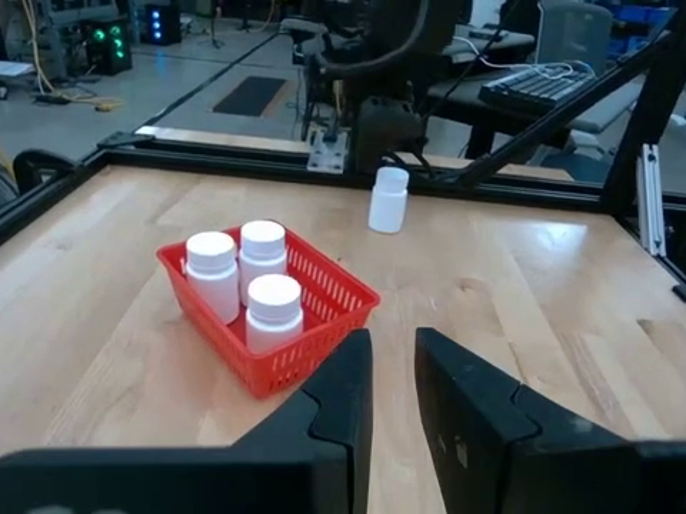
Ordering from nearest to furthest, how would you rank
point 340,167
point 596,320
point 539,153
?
point 596,320 → point 340,167 → point 539,153

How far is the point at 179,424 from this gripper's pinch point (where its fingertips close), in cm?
24.6

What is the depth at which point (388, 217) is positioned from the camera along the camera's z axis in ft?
1.793

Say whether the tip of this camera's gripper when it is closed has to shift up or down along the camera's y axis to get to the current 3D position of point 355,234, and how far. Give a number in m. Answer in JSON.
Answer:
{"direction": "up", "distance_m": 0.046}

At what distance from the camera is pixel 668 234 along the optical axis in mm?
664

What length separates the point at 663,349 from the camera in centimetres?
41.2

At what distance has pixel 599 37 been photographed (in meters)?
1.650

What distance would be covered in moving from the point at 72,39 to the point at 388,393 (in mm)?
4532

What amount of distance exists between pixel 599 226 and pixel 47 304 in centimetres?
65.1

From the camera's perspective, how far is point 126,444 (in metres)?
0.288

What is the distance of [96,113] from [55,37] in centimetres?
90.4

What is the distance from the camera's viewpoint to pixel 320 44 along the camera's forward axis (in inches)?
17.69

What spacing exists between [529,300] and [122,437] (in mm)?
375

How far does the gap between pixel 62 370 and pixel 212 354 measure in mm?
106

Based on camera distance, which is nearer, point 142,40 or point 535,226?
point 535,226

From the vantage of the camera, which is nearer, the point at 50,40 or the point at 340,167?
the point at 340,167

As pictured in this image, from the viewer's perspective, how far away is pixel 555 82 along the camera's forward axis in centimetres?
96.6

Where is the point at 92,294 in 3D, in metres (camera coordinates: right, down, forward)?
(-0.223, 0.034, 0.411)

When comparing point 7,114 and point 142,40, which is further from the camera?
point 142,40

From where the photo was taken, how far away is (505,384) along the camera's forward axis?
0.074 meters

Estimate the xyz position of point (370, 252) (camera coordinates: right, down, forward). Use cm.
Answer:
(3.1, -0.5, 51.4)

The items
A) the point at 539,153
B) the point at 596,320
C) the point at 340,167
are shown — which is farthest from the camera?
the point at 539,153

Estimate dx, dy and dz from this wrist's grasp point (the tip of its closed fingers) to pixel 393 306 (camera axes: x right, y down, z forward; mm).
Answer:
(37, 26, 325)

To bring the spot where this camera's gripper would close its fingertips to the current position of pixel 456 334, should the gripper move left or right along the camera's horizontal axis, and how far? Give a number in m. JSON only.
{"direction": "right", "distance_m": 0.089}

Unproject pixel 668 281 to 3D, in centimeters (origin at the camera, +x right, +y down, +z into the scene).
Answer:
(36.7, 2.8, 51.5)

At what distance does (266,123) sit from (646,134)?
2863 millimetres

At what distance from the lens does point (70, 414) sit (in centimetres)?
30.4
